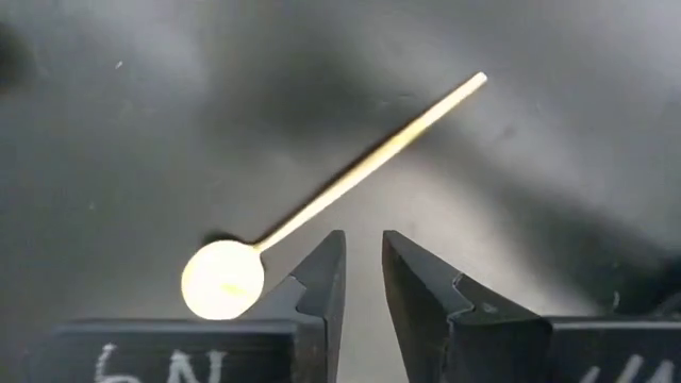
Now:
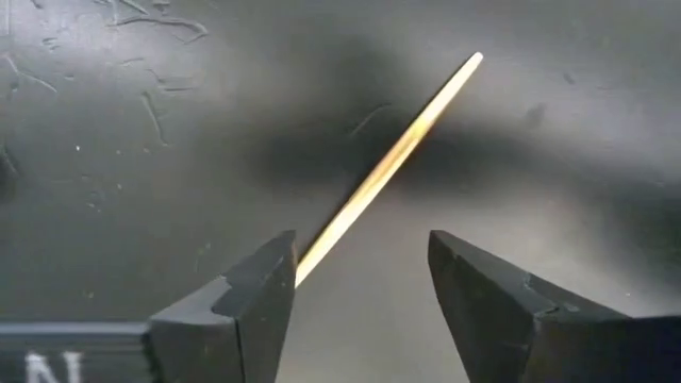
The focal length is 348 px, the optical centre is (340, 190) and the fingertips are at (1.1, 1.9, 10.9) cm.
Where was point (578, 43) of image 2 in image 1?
[552, 86]
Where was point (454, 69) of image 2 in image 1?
[461, 81]
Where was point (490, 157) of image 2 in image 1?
[456, 161]
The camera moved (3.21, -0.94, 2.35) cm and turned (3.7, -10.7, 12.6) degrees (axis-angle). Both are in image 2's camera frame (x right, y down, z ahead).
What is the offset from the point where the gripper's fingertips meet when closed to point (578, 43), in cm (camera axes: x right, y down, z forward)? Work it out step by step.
Same point in image 1: (552, 86)
Lens distortion: small
Corrected for the turn = (552, 86) rotated by (-3.7, 10.7, -12.6) degrees = (616, 41)
Disparity in x = 616 - 578 = 38 px
Pixels from centre = 616 - 340 = 276 px
Depth = (focal length * move right - pixels from centre * move ahead) / disparity = (348 * 3.21 - 276 * 2.35) / 38 = (1117.08 - 648.6) / 38 = 468.48 / 38 = 12.3 cm
Right of the camera = (x - centre x) * depth / focal length = (578 - 340) * 12.3 / 348 = 8.4 cm
Down from the camera = (y - centre y) * depth / focal length = (43 - 190) * 12.3 / 348 = -5.2 cm
Offset = (right, down, depth) - fingertips = (8.4, -5.2, 12.3) - (1.1, 1.9, 10.9) = (7.3, -7.1, 1.4) cm
Between the fingers? no
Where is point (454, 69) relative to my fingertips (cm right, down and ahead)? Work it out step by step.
Same point in image 1: (461, 81)
Lens distortion: small
Corrected for the turn = (461, 81) rotated by (-3.7, 10.7, -12.6) degrees = (509, 65)
Disparity in x = 509 - 454 = 55 px
Pixels from centre = 509 - 340 = 169 px
Depth = (focal length * move right - pixels from centre * move ahead) / disparity = (348 * 3.21 - 169 * 2.35) / 55 = (1117.08 - 397.15) / 55 = 719.93 / 55 = 13.1 cm
Right of the camera = (x - centre x) * depth / focal length = (454 - 340) * 13.1 / 348 = 4.3 cm
Down from the camera = (y - centre y) * depth / focal length = (69 - 190) * 13.1 / 348 = -4.6 cm
Offset = (right, down, depth) - fingertips = (4.3, -4.6, 13.1) - (1.1, 1.9, 10.9) = (3.2, -6.5, 2.2) cm
Between the fingers? no
